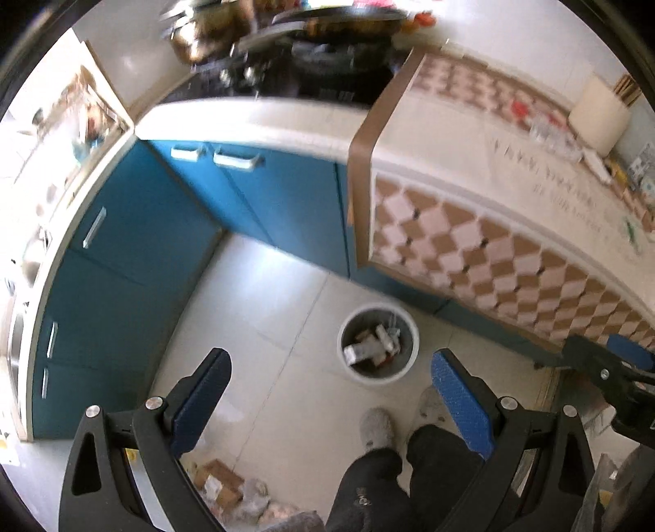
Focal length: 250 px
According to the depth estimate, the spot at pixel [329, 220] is 592 millimeters from the camera.
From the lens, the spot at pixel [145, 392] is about 963 millimeters away.
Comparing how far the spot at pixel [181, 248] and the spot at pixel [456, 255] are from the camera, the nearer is the spot at pixel [456, 255].
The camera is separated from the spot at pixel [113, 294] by 668 millimeters.
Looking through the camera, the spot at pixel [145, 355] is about 919 millimeters away.
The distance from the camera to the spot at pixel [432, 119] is 330 millimeters.
